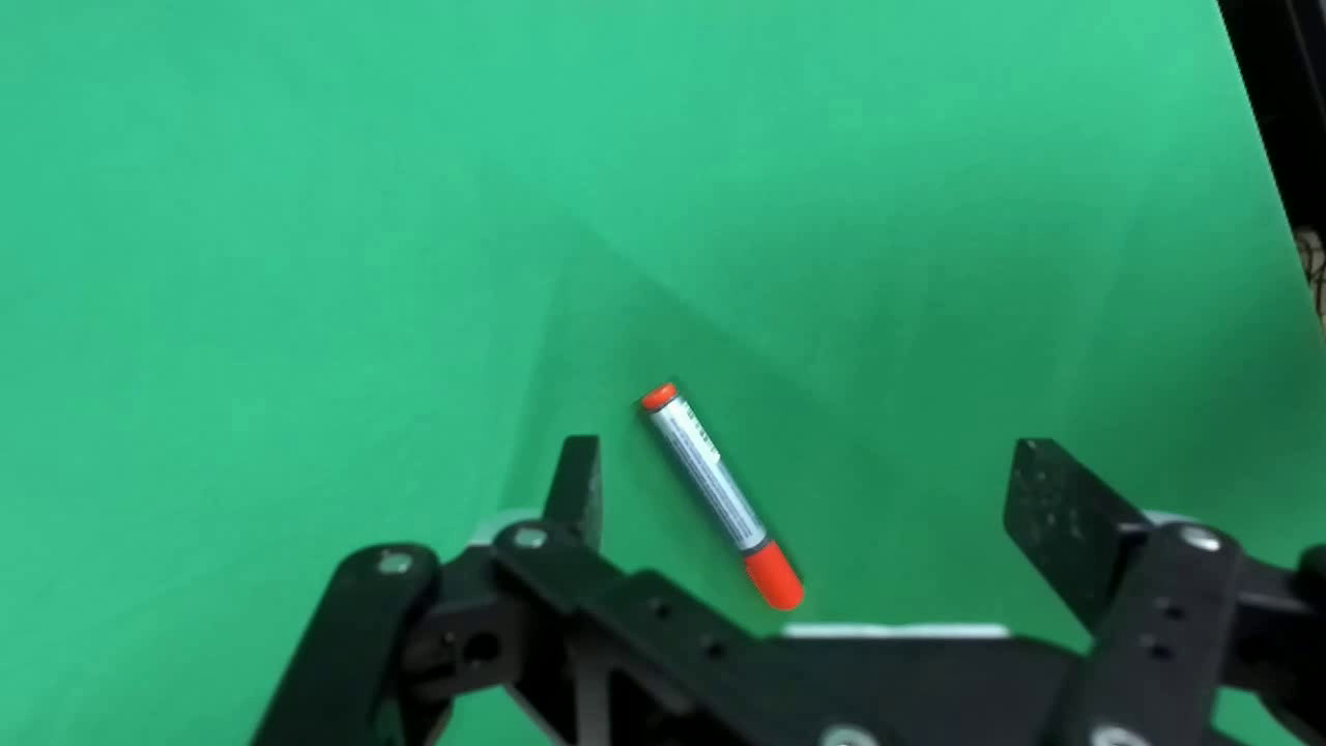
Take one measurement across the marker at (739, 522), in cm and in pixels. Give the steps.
Physical span ~ 12.7 cm
Edges: (655, 388), (792, 607)
Apparent span = sqrt((792 - 655)**2 + (607 - 388)**2) = 258 px
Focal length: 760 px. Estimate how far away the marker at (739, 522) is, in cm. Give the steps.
Distance from the camera = focal length * physical span / apparent span = 760 * 12.7 / 258 = 37.4 cm
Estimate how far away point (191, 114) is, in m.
0.324
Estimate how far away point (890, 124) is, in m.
0.371
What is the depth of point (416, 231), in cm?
34.2
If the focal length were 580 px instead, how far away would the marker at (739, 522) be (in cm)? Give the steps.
Distance from the camera = focal length * physical span / apparent span = 580 * 12.7 / 258 = 28.6 cm
